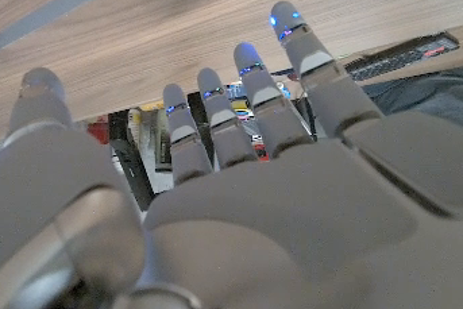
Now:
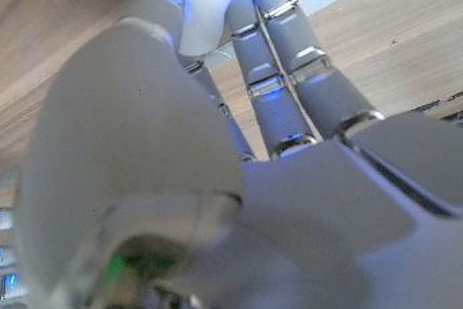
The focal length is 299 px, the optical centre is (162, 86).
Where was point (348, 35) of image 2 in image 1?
out of view
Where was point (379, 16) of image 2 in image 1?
out of view
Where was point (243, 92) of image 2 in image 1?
out of view
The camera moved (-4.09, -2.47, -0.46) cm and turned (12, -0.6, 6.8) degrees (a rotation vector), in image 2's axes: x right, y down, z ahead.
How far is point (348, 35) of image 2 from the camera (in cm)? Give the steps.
Same point in image 1: out of view, so can't triangulate
Depth by eye: about 21.7 cm
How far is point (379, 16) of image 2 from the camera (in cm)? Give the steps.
Same point in image 1: out of view, so can't triangulate
Depth by eye: about 20.5 cm
